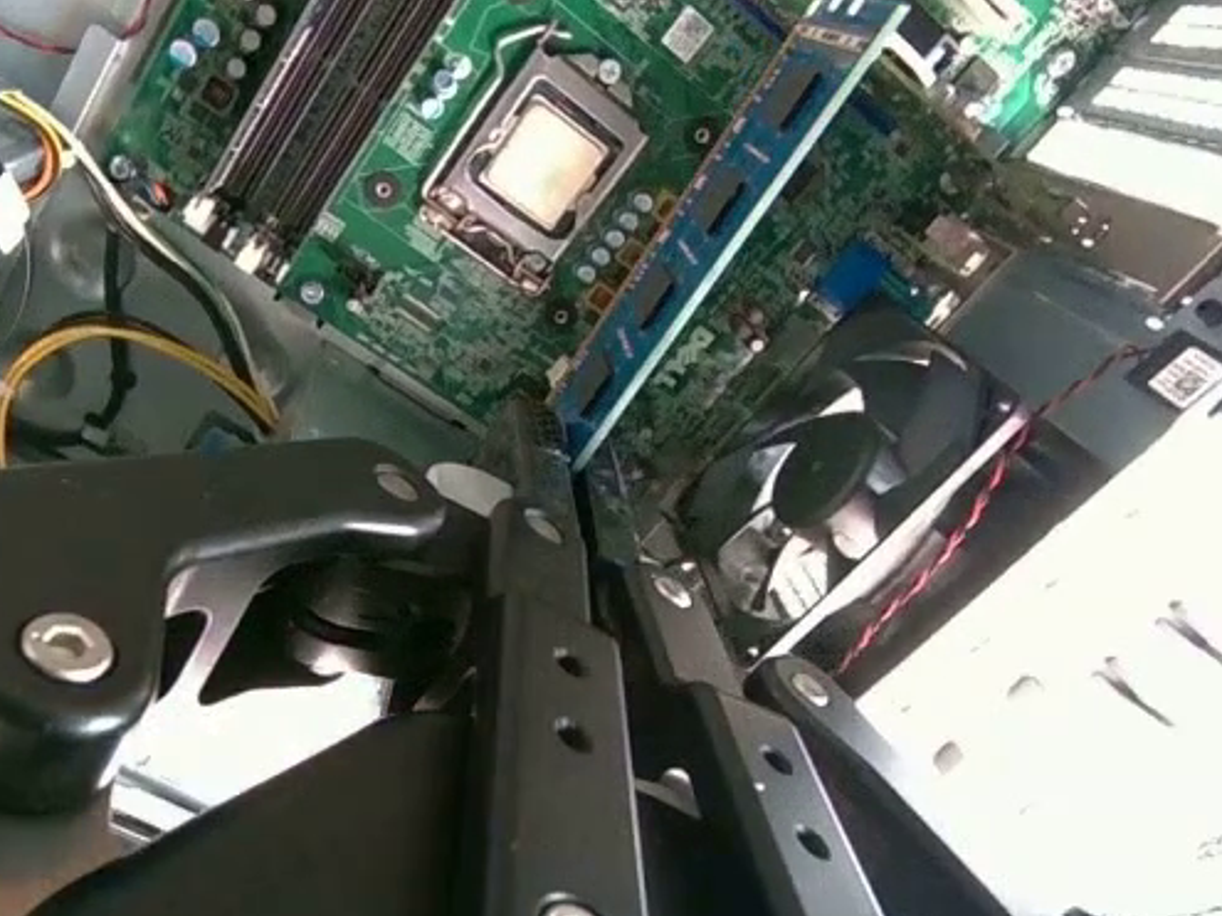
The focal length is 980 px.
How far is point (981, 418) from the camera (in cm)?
22.7
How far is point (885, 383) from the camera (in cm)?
27.3
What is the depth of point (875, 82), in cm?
26.4
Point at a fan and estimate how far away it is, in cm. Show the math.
Location: (818, 487)
Edge pixels: (723, 591), (943, 344)
Span in the image = √((943 - 723)² + (591 - 344)²) = 331 px
Real span ≈ 9.0 cm
Depth = focal length × real span / span in the image = 980 × 9.0 / 331 = 26.6 cm
